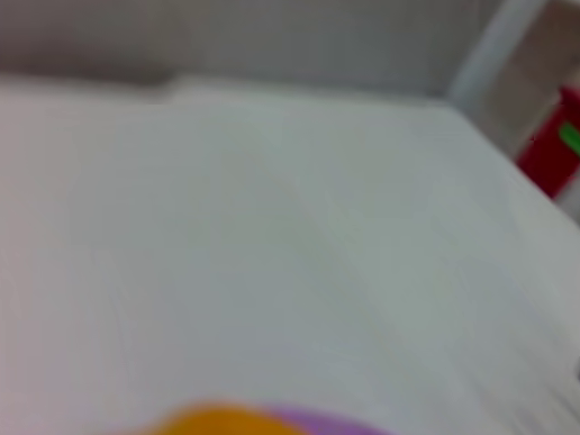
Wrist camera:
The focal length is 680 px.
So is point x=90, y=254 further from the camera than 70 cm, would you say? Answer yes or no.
No

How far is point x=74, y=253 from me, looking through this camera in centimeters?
Around 38.9 cm

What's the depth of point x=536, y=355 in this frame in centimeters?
Around 52.7 cm

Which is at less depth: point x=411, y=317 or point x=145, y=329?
Point x=145, y=329

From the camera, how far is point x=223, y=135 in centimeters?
Around 55.2 cm

